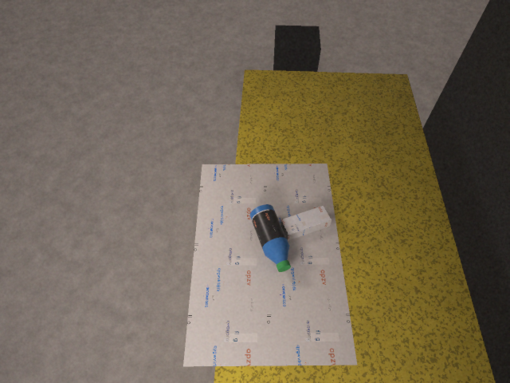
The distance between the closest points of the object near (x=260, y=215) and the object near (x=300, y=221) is 0.6 centimetres.
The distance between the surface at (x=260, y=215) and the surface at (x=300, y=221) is 10.0 centimetres.
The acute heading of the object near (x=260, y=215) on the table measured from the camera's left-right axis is 72 deg.
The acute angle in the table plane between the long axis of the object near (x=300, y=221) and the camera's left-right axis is 21 deg.
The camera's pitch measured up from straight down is 35 deg.
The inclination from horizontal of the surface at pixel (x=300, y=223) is 0 deg.
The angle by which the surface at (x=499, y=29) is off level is 90 deg.
